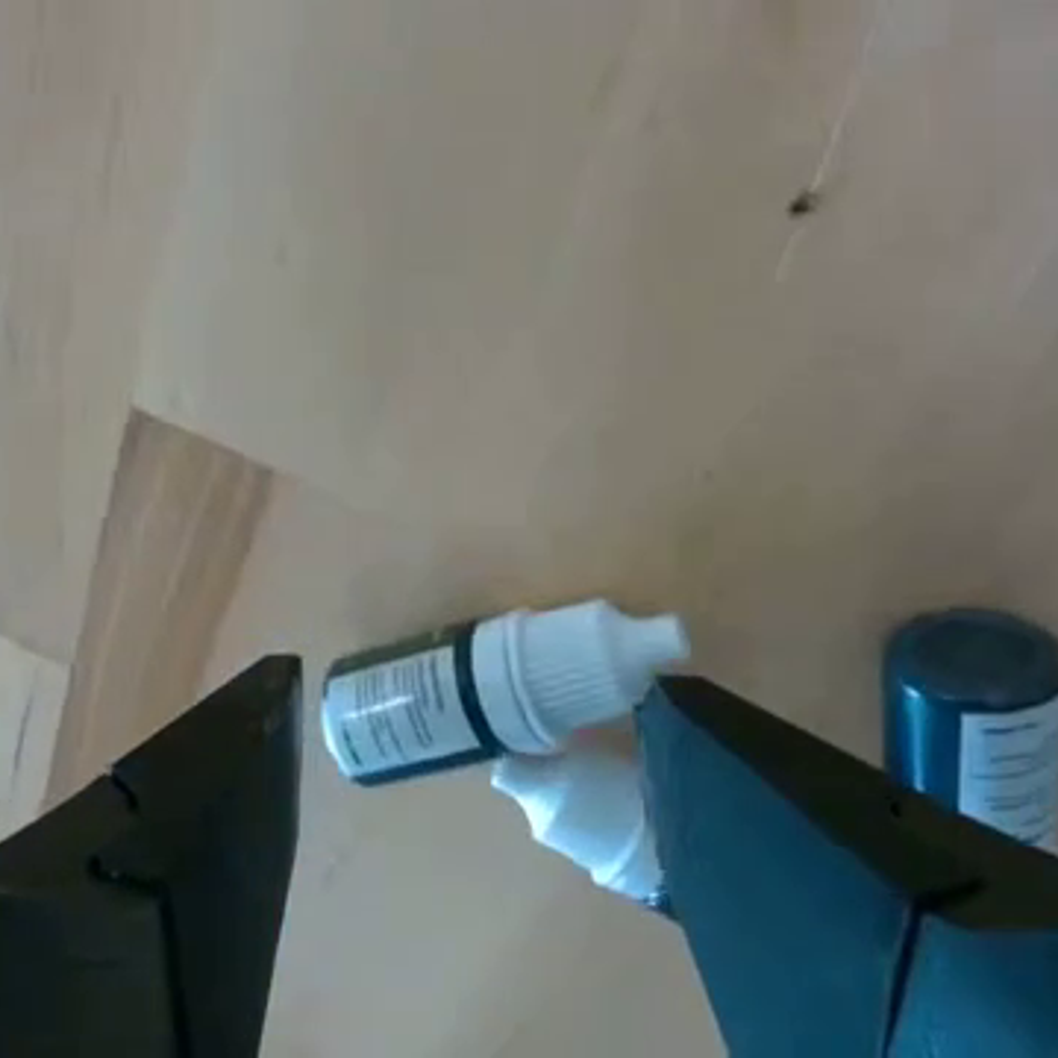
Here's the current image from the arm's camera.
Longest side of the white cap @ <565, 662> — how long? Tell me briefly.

around 2.6 cm

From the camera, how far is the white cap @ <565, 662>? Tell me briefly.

Around 11.9 cm.

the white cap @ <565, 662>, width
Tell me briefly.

It's about 1.5 cm across.

